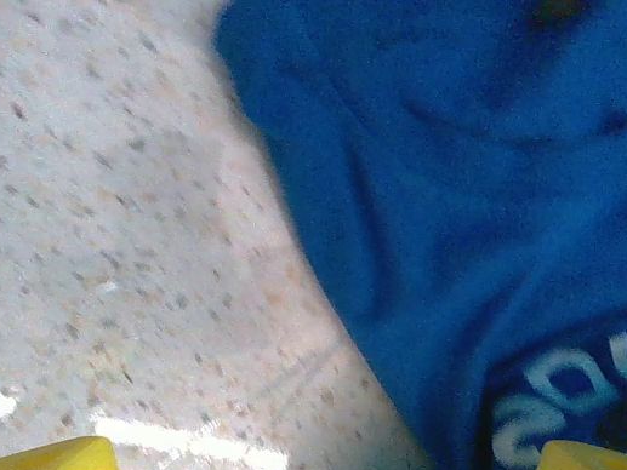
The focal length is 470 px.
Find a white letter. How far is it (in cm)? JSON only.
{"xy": [539, 418], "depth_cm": 14.6}
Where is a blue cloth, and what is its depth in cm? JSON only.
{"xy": [490, 162], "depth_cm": 13.7}
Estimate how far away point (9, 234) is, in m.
0.12
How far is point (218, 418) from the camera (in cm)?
15.2
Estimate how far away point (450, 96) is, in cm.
13.6
